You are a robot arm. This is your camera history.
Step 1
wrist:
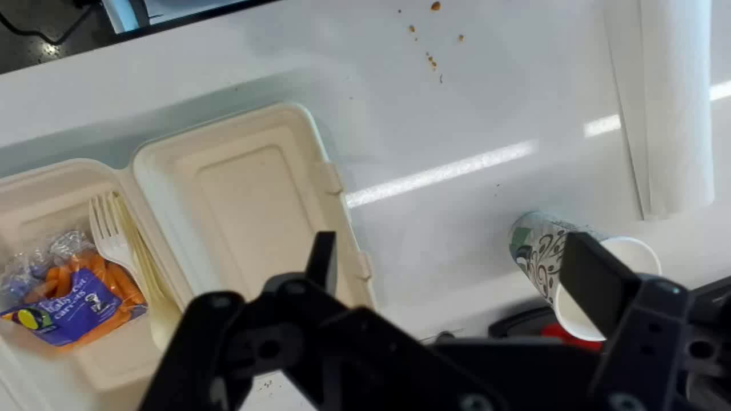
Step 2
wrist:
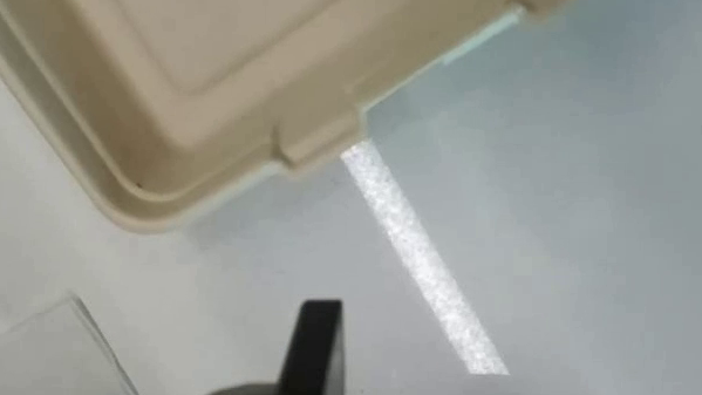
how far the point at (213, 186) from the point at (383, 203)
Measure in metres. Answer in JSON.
{"value_m": 0.061}
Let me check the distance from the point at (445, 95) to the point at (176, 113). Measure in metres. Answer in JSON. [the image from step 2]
{"value_m": 0.091}
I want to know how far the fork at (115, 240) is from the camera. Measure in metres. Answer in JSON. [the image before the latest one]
{"value_m": 0.350}
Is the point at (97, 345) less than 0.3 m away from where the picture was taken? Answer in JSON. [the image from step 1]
{"value": false}
